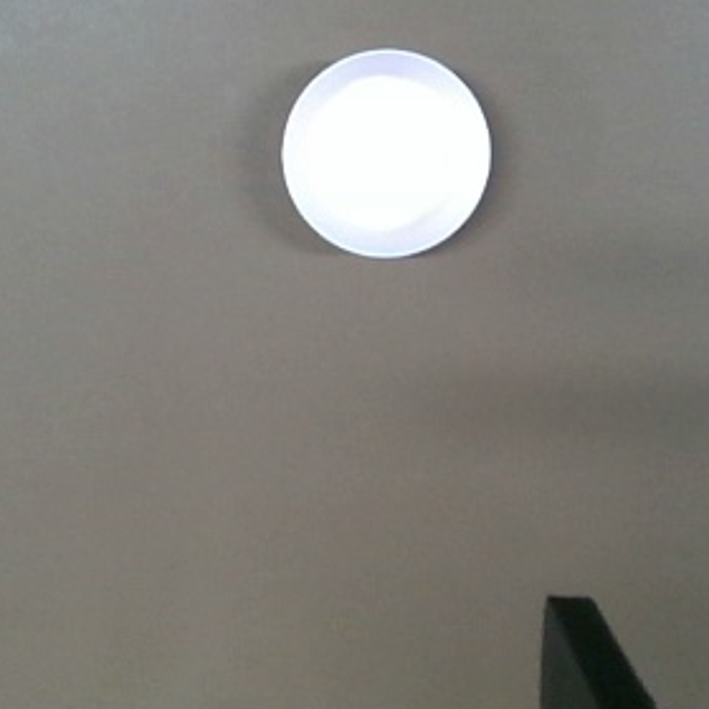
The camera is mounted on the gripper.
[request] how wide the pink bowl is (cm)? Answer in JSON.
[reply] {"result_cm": 12.6}
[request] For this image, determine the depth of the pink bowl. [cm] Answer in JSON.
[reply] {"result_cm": 60.4}
